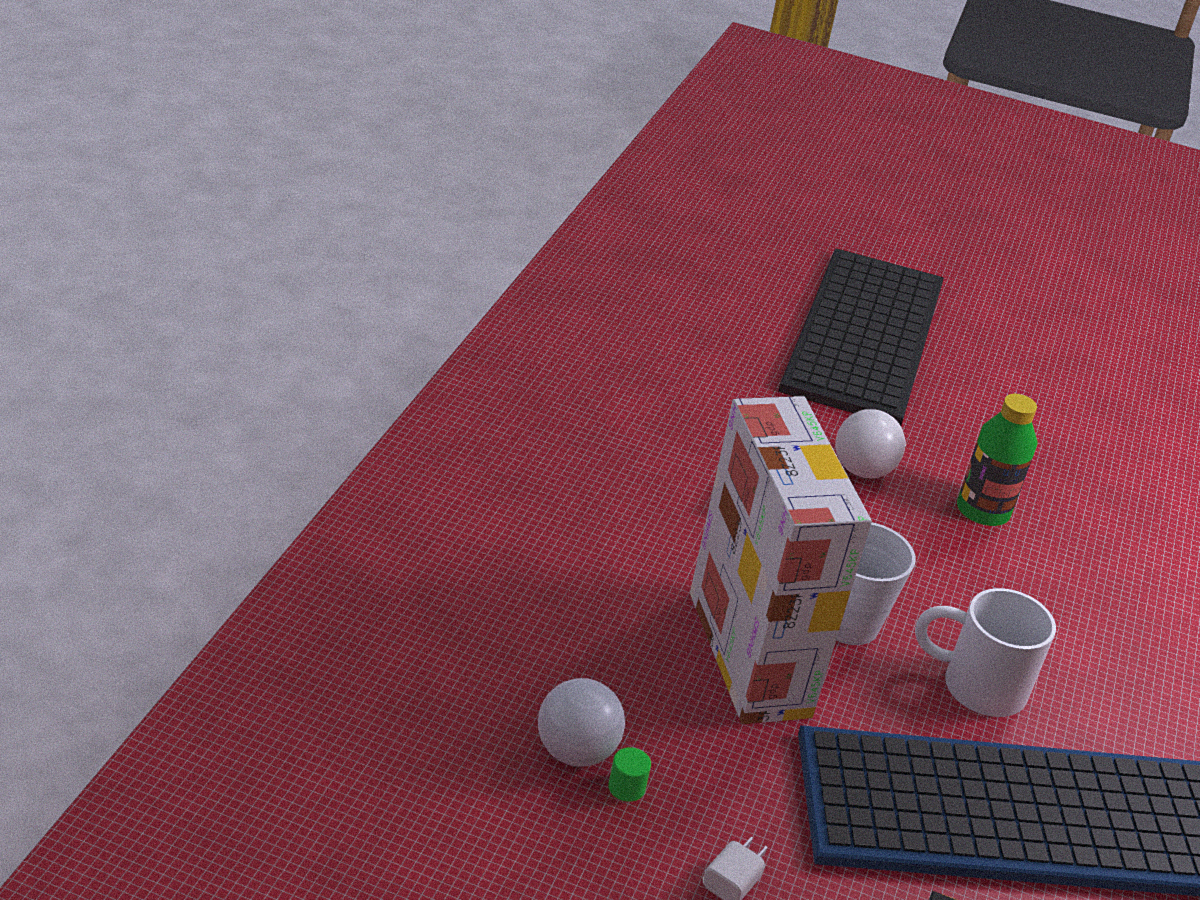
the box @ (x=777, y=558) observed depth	1.25 metres
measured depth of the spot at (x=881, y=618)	1.42 metres
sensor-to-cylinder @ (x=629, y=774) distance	1.25 metres
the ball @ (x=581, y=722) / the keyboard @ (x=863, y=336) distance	0.71 metres
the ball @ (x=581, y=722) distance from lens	1.25 metres
